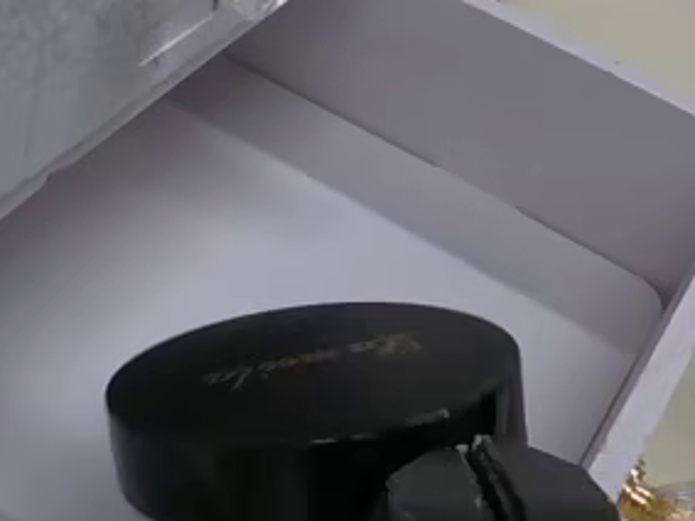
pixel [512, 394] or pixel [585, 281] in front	pixel [512, 394]
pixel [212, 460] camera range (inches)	3.8
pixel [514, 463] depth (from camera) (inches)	3.4
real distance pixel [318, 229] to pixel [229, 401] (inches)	3.4
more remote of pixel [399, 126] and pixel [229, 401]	pixel [399, 126]
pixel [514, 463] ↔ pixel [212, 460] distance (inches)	1.2
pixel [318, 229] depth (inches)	7.5
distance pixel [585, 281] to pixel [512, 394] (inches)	3.5
